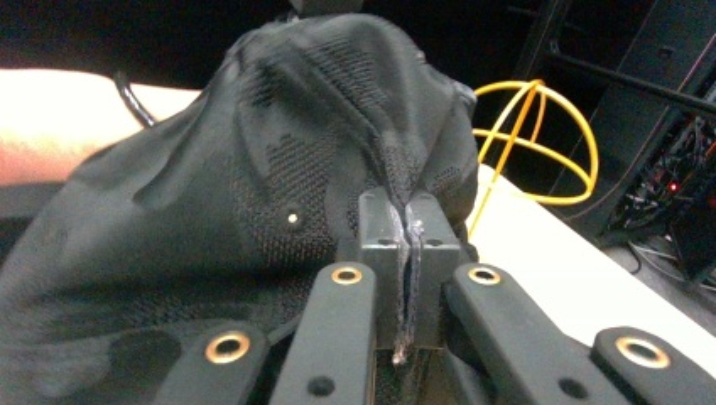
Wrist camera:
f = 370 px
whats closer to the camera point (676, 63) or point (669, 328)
point (669, 328)
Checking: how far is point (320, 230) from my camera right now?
about 4.9 in
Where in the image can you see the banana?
no banana visible
